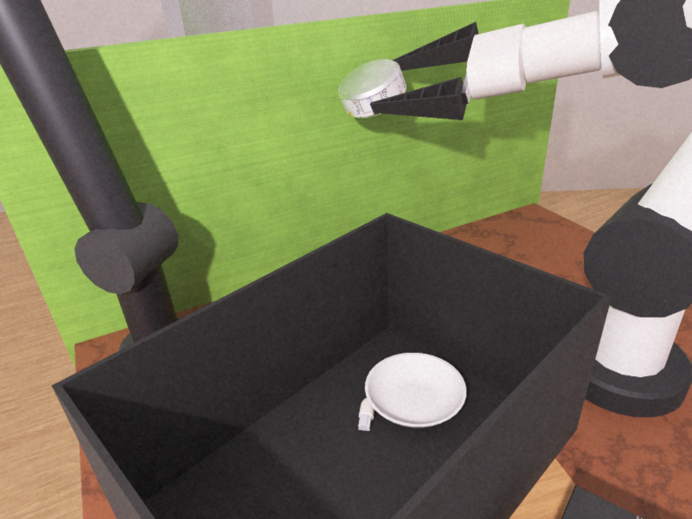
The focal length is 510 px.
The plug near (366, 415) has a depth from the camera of 54.0cm.
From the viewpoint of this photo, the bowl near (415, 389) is 57.8cm away.
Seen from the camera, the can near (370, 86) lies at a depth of 62.9cm.
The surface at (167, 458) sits 48.3cm from the camera.
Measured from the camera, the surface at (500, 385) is 57.4cm away.
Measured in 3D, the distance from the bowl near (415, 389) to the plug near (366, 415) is 7.1cm.
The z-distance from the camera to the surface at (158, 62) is 58.7cm.
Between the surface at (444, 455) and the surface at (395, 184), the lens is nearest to the surface at (444, 455).
